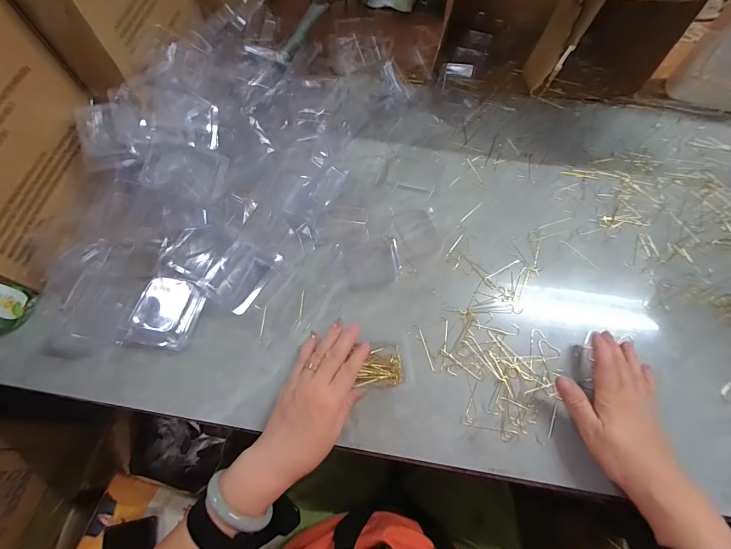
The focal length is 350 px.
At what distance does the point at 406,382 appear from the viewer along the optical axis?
0.40 m

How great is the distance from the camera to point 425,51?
71.1cm

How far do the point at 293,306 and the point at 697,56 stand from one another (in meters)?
0.80

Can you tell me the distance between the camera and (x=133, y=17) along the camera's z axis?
19.23 inches

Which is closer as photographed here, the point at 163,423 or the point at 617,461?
the point at 617,461

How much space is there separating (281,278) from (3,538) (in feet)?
1.91

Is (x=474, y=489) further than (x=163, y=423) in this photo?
No

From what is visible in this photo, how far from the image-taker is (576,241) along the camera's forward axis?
0.48 meters

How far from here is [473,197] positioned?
0.51 metres

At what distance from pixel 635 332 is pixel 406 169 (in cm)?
37.4

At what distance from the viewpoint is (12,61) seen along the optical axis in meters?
0.40

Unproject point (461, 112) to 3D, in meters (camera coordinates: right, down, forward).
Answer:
(0.165, -0.280, 0.596)

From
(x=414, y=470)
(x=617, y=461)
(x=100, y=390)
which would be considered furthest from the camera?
(x=414, y=470)

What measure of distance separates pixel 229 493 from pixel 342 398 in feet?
0.42

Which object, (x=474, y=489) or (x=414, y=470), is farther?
(x=414, y=470)

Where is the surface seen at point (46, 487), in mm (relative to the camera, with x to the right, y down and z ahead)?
(-540, 361, 584)

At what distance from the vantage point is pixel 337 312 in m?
0.44

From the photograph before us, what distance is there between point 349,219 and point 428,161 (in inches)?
6.52

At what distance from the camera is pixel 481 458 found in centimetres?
36.6

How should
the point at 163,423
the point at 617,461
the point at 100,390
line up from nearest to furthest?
the point at 617,461
the point at 100,390
the point at 163,423

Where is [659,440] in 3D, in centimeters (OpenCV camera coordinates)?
(29.0, 16.4, 34.0)

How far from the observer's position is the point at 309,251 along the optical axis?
0.48m

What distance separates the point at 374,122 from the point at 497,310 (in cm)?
37.1
